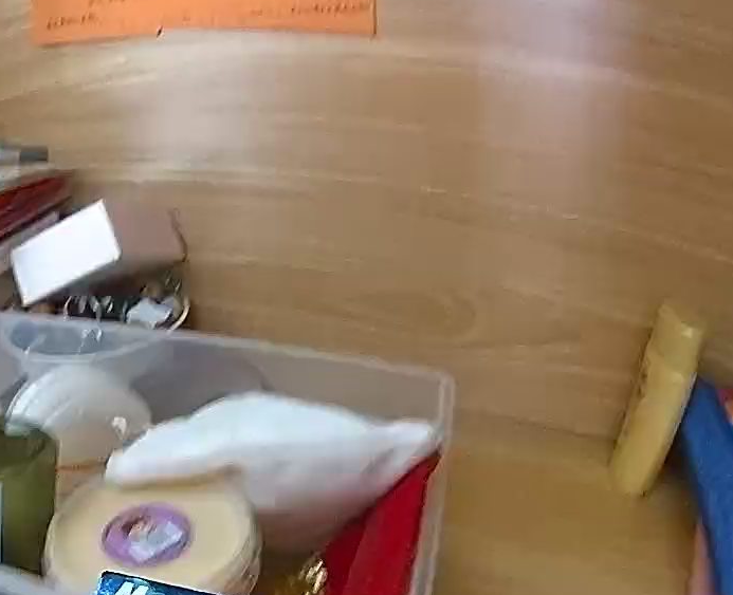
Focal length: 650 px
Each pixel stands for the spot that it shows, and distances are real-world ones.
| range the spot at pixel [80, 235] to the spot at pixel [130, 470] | 169 millimetres |
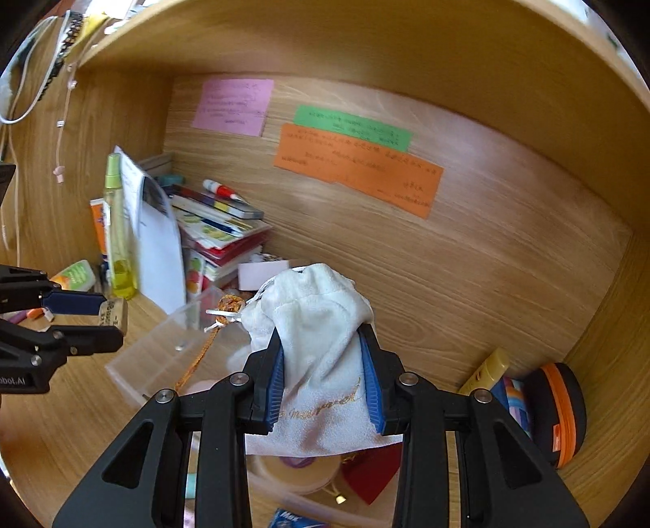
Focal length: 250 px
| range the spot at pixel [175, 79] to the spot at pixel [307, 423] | 533 millimetres |
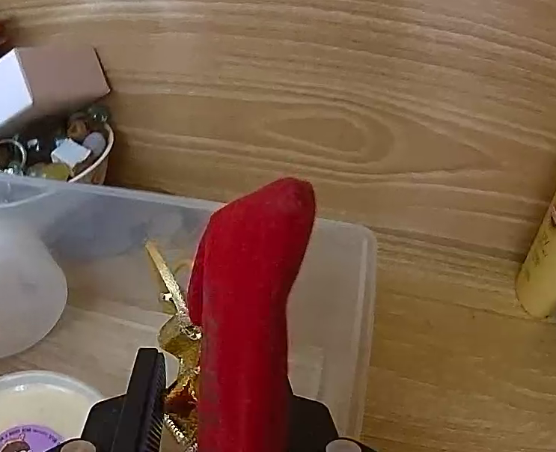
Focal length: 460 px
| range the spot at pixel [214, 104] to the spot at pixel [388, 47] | 107 millimetres |
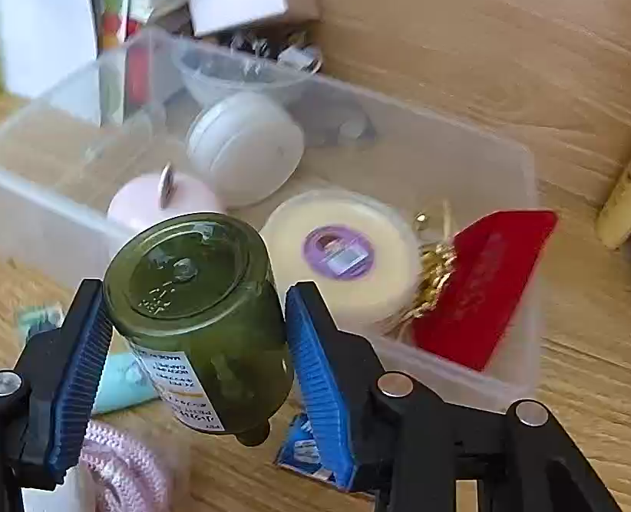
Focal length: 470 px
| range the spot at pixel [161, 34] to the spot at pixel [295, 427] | 247 millimetres |
